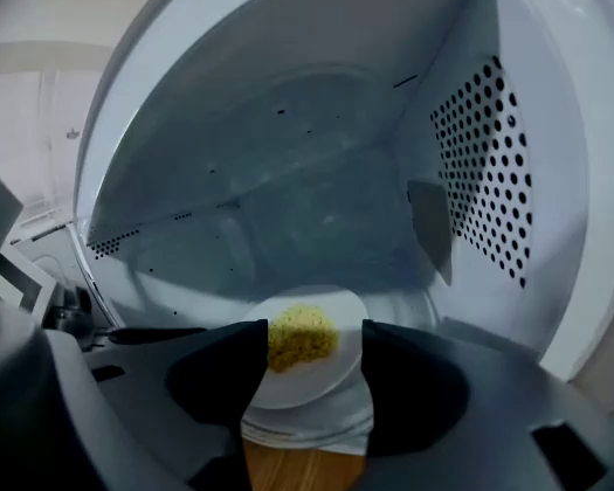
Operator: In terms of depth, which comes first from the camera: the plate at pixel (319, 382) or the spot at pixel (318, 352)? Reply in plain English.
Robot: The nearer to the camera, of the plate at pixel (319, 382) and the spot at pixel (318, 352), is the plate at pixel (319, 382).
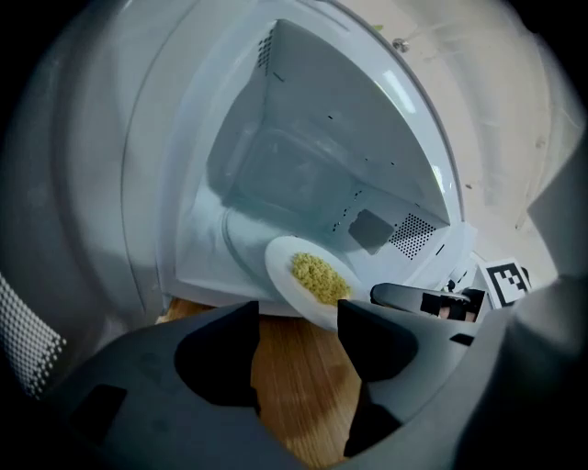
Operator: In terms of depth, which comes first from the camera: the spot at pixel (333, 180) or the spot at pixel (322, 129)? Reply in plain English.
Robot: The nearer to the camera, of the spot at pixel (333, 180) and the spot at pixel (322, 129), is the spot at pixel (322, 129).
